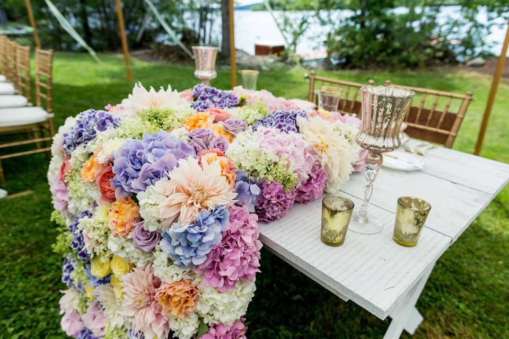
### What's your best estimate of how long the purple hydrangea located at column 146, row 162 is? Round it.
~0.14 metres

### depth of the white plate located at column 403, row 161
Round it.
~0.99 metres

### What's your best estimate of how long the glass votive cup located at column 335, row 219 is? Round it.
~0.08 metres

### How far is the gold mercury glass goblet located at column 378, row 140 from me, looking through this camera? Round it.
~0.68 metres

